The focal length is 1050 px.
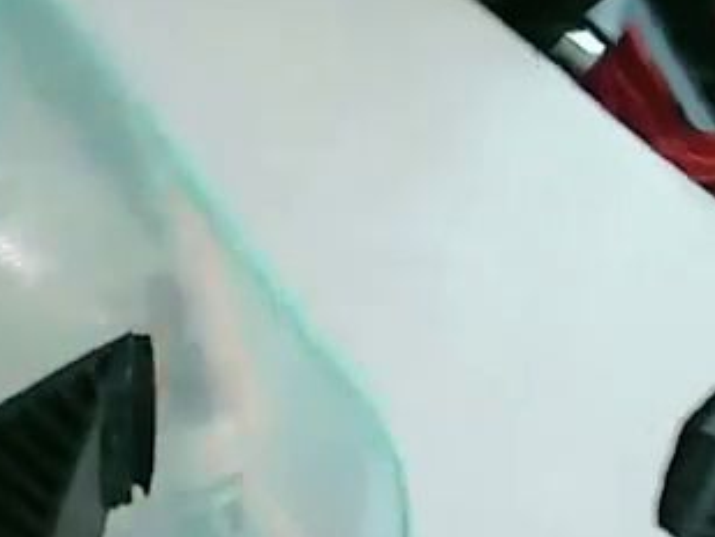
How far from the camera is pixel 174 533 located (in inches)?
10.86

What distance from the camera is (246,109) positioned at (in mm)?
366

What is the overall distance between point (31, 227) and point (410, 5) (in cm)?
22.1

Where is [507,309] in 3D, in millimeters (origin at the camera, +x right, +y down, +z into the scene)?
(53, 14, 392)

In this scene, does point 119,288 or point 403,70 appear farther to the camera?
point 403,70

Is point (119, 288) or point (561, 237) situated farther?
point (561, 237)

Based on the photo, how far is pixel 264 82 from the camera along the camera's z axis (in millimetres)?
378

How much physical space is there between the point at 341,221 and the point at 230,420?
0.092m

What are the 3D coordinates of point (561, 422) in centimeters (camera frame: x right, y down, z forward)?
(6.8, 5.2, 37.9)

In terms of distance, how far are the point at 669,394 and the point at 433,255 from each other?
0.107 metres

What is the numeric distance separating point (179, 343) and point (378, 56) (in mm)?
170

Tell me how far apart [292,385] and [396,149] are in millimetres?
118

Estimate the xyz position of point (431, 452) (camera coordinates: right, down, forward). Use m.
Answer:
(0.022, 0.057, 0.339)

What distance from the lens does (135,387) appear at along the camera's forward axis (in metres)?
0.125

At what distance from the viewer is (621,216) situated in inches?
18.07

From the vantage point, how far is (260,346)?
32.1cm

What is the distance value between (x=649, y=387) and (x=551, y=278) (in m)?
0.052

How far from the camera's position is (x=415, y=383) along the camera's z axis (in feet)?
1.144

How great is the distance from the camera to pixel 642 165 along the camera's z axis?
48.8 cm

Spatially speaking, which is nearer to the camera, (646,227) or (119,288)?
(119,288)

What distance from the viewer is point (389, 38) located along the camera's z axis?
0.432 metres
